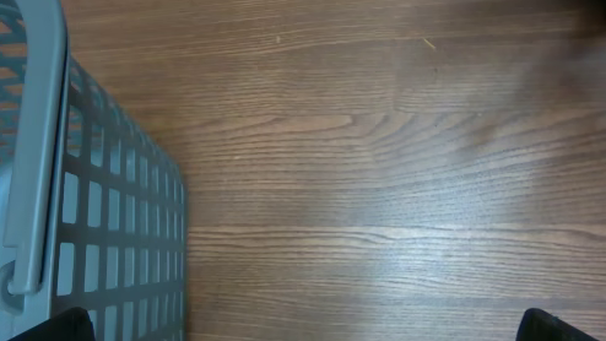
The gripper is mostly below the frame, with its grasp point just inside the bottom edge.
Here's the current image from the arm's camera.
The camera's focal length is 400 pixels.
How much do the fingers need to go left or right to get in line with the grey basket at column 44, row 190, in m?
0.100m left.

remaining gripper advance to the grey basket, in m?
Roughly 0.070m.

